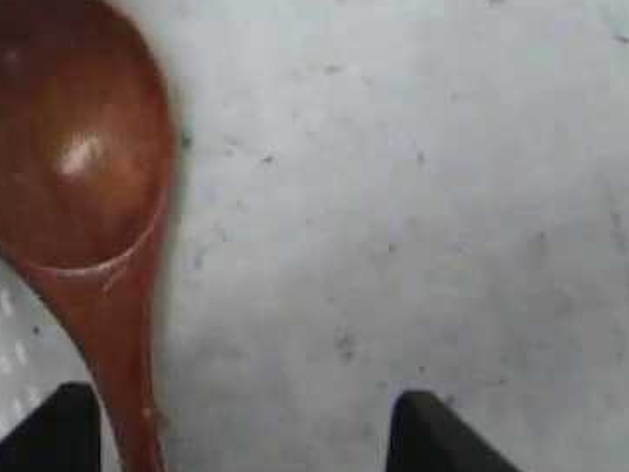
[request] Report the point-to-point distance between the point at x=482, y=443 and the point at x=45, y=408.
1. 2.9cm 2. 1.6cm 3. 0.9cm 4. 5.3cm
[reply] 4.
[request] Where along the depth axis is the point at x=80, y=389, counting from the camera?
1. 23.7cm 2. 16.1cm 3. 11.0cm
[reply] 3.
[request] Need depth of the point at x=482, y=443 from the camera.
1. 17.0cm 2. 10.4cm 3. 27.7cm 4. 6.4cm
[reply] 2.
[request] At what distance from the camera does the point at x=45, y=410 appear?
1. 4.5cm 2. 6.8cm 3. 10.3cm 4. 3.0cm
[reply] 3.
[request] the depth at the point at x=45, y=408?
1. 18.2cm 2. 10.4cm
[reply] 2.
